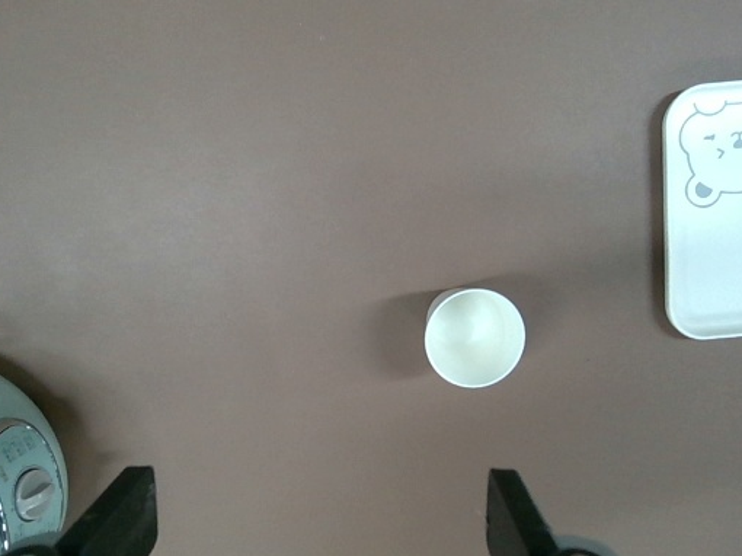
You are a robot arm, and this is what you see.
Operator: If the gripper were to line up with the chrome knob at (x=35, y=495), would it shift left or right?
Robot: left
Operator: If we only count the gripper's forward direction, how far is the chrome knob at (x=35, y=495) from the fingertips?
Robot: 28.2cm
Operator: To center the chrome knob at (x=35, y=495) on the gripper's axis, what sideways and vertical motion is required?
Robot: left by 25.3cm / down by 13.5cm
